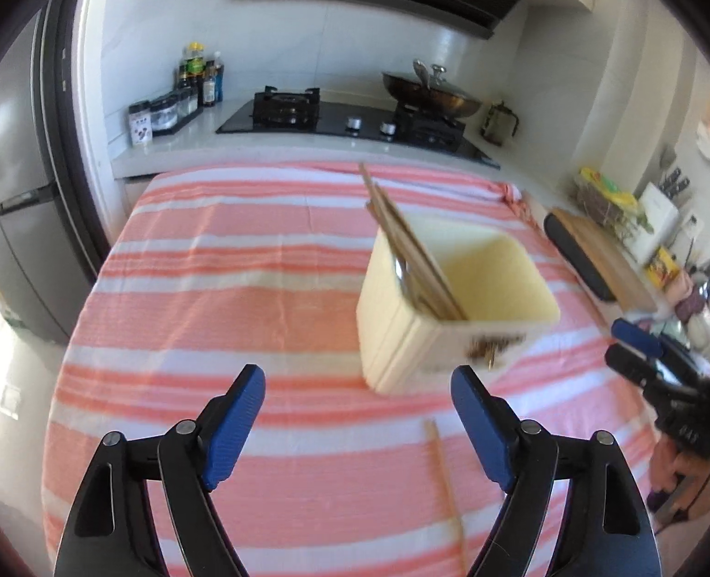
The loose chopstick at (446,481) vs point (441,212): is the first one nearer the camera? Write 1 for yes and 0 for no.
1
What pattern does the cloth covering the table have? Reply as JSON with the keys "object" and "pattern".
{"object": "tablecloth", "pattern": "stripes"}
Which one is farther, camera-wise: point (237,311) or point (425,502)?
Point (237,311)
Tell me the distance between the camera and point (137,170).
45.0 centimetres
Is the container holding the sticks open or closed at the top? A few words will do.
Open at the top
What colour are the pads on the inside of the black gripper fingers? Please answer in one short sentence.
The pads are blue.
Say which is nearer to the lens: point (360,533) or the cream utensil holder at (497,288).
Point (360,533)
